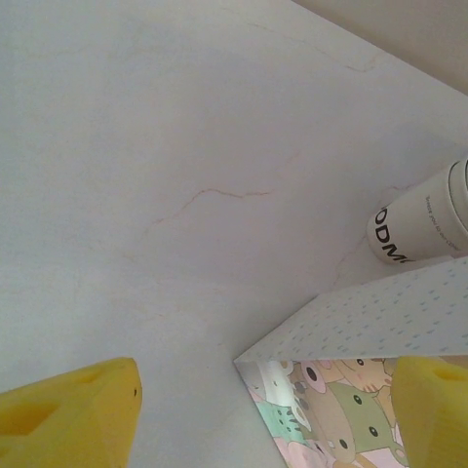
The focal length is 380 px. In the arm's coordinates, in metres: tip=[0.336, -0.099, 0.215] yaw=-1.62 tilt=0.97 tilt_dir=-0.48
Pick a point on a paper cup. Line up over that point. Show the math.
Paper cup: pixel (418, 228)
Spot straight below the gripper: (110, 387)
Offset right in the picture ≈ 0.244 m
Offset up in the picture ≈ 0.137 m
Picture right, in the arm's axes = (cos(yaw), sin(yaw)) = (cos(-1.62), sin(-1.62)) = (-0.049, -0.999)
Picture up, in the arm's axes = (-sin(yaw), cos(yaw)) = (0.999, -0.049)
Move = offset right × picture right + offset up × picture up = 0.244 × (-0.049, -0.999) + 0.137 × (0.999, -0.049) = (0.125, -0.250) m
New position = tip + move = (0.336, -0.099) + (0.125, -0.250) = (0.461, -0.349) m
Distance to move = √(0.125² + (-0.250)²) = 0.280 m
Lined up to begin with (within 0.02 m)? 0.280 ≥ 0.02, so no
